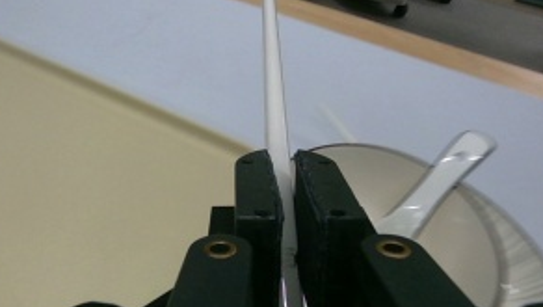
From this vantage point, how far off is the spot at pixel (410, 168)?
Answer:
22.3 centimeters
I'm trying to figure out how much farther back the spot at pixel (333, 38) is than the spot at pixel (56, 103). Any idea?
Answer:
12.5 centimeters
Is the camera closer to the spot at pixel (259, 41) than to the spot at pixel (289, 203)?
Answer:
no
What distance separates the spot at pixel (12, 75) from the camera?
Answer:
34.1 centimeters
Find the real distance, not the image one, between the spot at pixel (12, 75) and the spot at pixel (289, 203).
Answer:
34.6 centimeters
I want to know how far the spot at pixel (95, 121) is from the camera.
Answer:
31.3 centimeters
